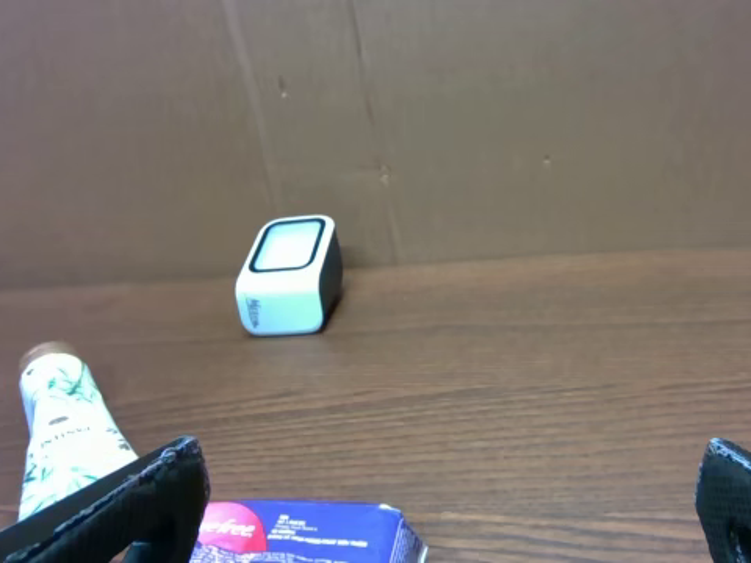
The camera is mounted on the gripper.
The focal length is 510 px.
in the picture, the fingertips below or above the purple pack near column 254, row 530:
above
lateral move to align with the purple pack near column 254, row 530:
left 8.9 cm
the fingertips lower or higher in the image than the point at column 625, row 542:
higher
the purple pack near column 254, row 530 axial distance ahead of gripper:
8.8 cm
